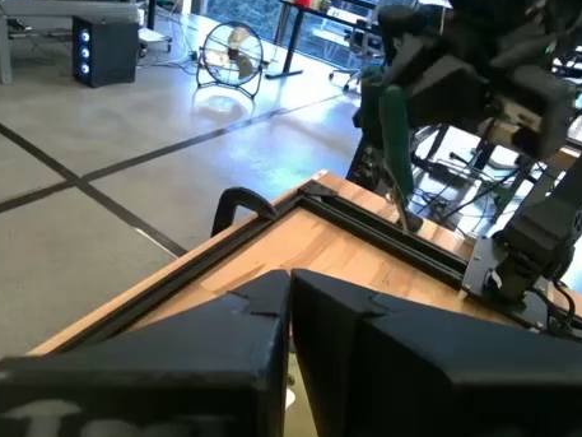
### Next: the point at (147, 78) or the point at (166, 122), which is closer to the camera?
the point at (166, 122)

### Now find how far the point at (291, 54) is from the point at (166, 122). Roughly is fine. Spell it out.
two hundred twenty-eight centimetres

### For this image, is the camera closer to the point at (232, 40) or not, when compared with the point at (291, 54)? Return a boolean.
true

